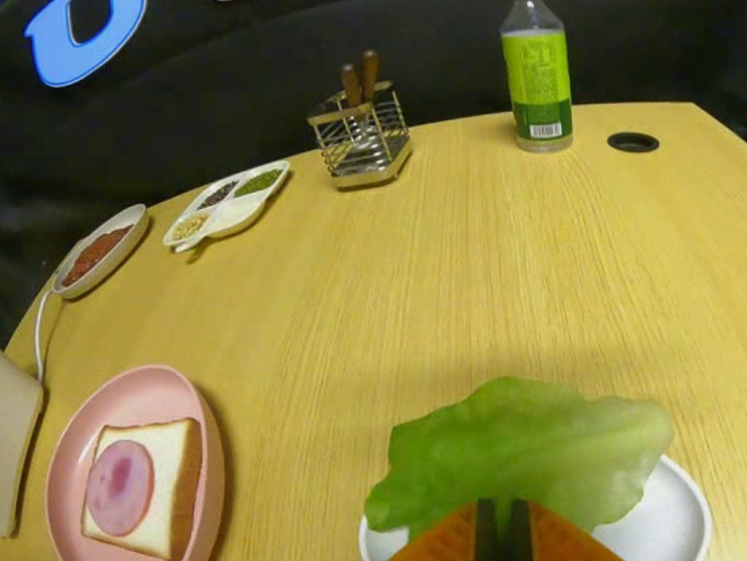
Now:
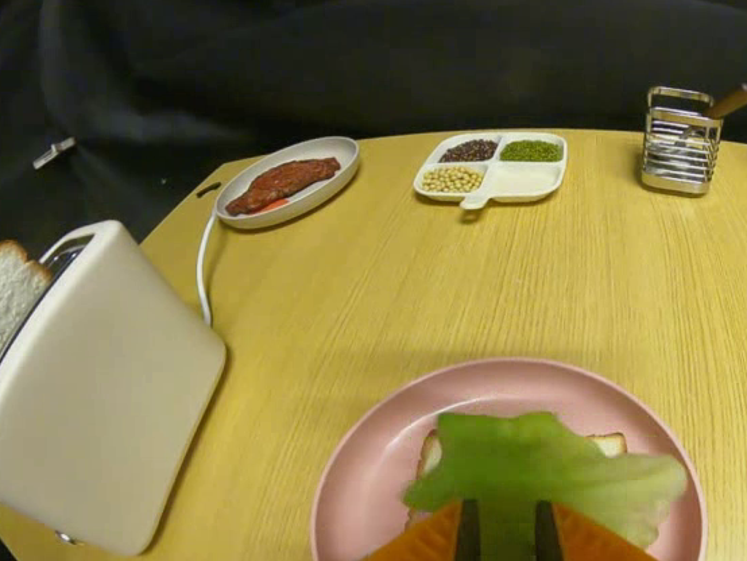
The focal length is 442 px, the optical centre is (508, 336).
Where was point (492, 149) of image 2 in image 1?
[232, 188]
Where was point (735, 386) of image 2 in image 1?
[324, 368]
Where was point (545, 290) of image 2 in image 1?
[212, 308]
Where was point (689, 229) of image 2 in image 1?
[357, 220]
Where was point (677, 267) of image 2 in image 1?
[323, 261]
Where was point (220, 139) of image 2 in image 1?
[73, 216]
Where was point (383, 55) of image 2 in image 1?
[163, 124]
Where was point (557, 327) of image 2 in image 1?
[207, 338]
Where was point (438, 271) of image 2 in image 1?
[158, 308]
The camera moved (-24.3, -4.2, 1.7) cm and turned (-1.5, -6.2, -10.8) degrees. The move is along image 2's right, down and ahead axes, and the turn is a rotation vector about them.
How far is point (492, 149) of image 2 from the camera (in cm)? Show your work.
Match in image 1: (232, 188)
Lens distortion: too large to triangulate
Depth ~ 47.9 cm
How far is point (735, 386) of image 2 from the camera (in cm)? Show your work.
Match in image 1: (324, 368)
Lens distortion: too large to triangulate
Depth ~ 26.6 cm
